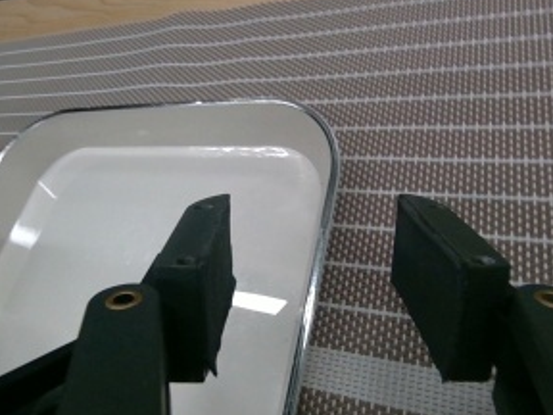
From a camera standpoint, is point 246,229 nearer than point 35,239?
Yes

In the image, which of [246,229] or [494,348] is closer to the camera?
[494,348]

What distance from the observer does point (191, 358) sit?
0.074 m

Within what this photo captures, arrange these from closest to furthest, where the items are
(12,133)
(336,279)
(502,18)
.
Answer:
(336,279)
(502,18)
(12,133)

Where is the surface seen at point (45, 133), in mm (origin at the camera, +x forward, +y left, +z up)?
(181, 101, 32)

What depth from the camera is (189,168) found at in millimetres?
163

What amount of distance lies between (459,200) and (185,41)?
0.494 feet

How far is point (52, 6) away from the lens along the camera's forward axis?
0.272m

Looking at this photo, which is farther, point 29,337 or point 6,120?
point 6,120

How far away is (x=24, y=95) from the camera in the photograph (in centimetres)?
23.3

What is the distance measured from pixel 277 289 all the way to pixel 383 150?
0.057 metres

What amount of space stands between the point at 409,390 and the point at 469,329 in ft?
0.138

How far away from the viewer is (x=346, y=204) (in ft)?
0.436

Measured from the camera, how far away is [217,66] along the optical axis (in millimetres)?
186

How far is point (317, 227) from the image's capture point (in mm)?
132

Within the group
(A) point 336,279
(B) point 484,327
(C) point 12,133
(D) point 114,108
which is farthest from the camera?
(C) point 12,133

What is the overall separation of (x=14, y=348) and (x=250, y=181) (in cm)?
10.6

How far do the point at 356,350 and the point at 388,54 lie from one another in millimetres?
107

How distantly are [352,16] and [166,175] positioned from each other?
0.101 meters

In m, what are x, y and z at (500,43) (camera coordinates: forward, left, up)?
(0.141, -0.076, 0.056)

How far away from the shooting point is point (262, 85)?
171 millimetres

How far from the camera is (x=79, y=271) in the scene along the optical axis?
0.518 feet

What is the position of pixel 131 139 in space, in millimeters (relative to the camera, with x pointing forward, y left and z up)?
(177, 61, 29)
